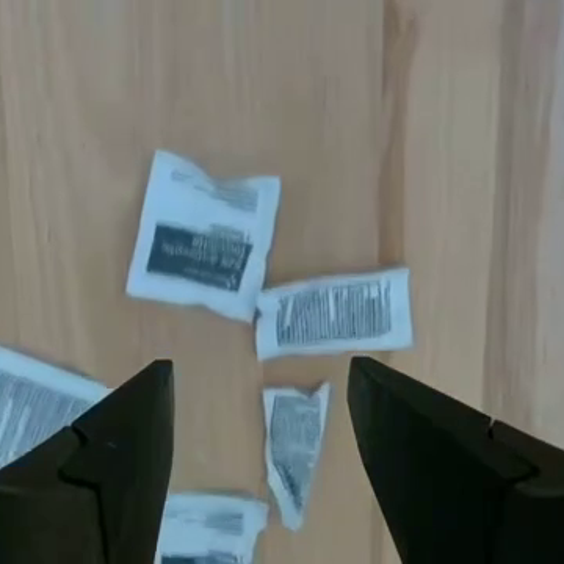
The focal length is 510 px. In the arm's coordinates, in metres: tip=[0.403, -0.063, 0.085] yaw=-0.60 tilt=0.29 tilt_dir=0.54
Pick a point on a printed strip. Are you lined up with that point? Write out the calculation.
Printed strip: pixel (334, 314)
Where the gripper would land: (211, 317)
Error right in the picture ≈ 0.048 m
Error up in the picture ≈ 0.000 m
Picture right, in the arm's axes = (cos(yaw), sin(yaw)) = (cos(-0.60), sin(-0.60)) = (0.825, -0.565)
Picture up, in the arm's axes = (-sin(yaw), cos(yaw)) = (0.565, 0.825)
Move = error right * picture right + error up * picture up = 0.048 * (0.825, -0.565) + 0.000 * (0.565, 0.825) = (0.040, -0.027) m
New position = tip + move = (0.403, -0.063) + (0.040, -0.027) = (0.443, -0.090) m
Length of the move = sqrt(0.040^2 + (-0.027)^2) = 0.048 m
Lined up (within 0.02 m)? 0.048 >= 0.02, so no
